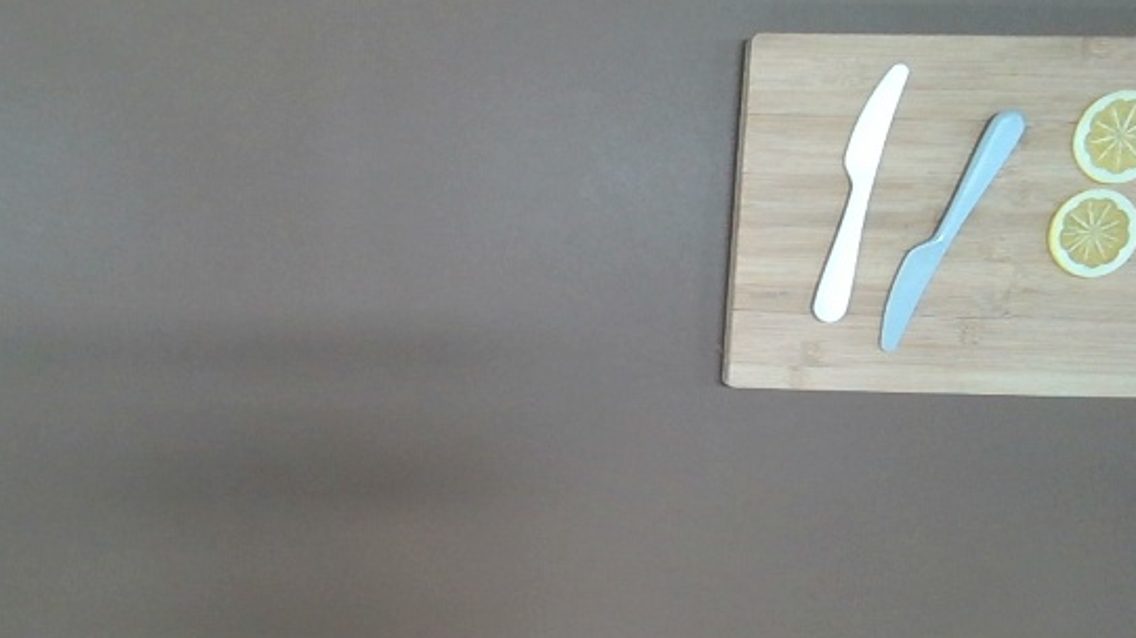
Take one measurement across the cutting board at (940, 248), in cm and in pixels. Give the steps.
True size ≈ 23.7 cm
Endpoints: (938, 391), (943, 37)
Size in pixels = √((943 - 938)² + (391 - 37)²) = 354 px
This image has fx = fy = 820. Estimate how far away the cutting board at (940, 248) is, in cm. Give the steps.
Depth = focal length · true size / size in pixels = 820 · 23.7 / 354 = 54.9 cm
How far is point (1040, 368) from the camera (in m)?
0.565
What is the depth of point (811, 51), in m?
0.533
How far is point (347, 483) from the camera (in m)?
0.607
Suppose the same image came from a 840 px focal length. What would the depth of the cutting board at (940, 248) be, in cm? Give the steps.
Depth = focal length · true size / size in pixels = 840 · 23.7 / 354 = 56.2 cm
